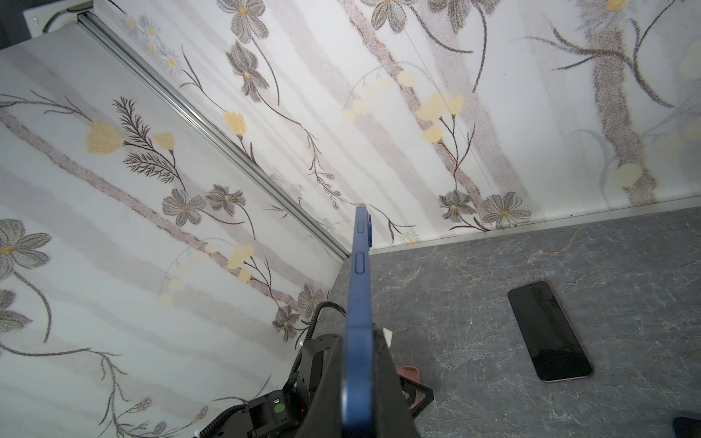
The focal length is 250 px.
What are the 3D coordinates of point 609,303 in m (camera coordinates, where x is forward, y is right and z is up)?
(0.378, 0.381, -0.135)

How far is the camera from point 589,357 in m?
0.355

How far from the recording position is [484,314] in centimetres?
48.8

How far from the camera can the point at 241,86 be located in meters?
0.605

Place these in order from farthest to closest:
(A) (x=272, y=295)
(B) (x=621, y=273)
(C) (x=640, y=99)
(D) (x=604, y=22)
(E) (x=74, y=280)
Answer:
(A) (x=272, y=295) → (E) (x=74, y=280) → (B) (x=621, y=273) → (C) (x=640, y=99) → (D) (x=604, y=22)

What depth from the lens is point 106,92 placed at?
0.601 m

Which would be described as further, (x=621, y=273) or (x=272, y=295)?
(x=272, y=295)

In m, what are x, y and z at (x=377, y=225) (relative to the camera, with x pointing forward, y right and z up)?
(0.805, 0.059, -0.045)

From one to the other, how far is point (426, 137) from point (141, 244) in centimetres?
71.0

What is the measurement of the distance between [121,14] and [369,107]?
2.050 feet

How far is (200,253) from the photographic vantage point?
680 mm

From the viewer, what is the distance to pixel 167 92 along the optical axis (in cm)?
67.7

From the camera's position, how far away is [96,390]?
50.9 cm

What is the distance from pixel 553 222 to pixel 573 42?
0.319 metres

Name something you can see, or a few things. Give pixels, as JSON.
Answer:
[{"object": "phone", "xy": [359, 272]}]

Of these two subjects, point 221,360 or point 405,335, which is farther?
point 221,360

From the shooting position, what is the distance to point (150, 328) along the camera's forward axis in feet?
1.911

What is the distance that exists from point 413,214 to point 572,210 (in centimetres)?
34.6
